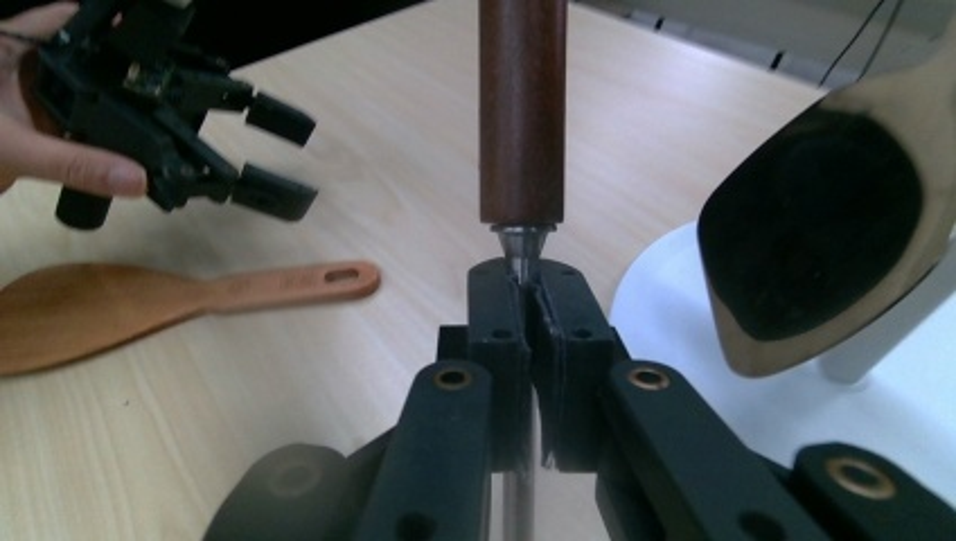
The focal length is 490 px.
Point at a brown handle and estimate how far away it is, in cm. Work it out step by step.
Position in the image: (337, 280)
Endpoints: (218, 294), (379, 276)
Size in the image = sqrt((379 - 218)^2 + (294 - 276)^2) = 162 px
Actual size: about 9.0 cm
Distance = focal length * actual size / size in the image = 490 * 9.0 / 162 = 27.2 cm
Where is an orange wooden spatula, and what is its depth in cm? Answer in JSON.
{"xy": [77, 307], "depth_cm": 27.1}
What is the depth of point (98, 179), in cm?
21.7
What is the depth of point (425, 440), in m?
0.06
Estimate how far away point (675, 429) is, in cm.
6.0
